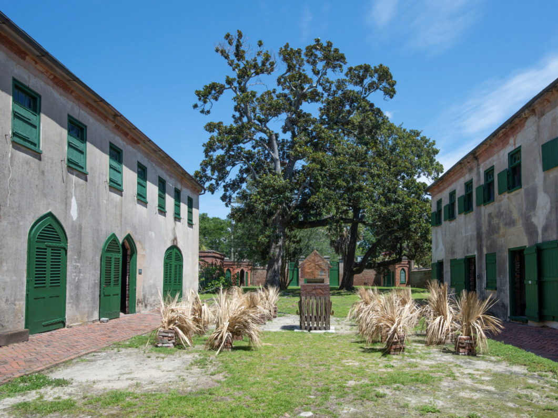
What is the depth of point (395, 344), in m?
8.133
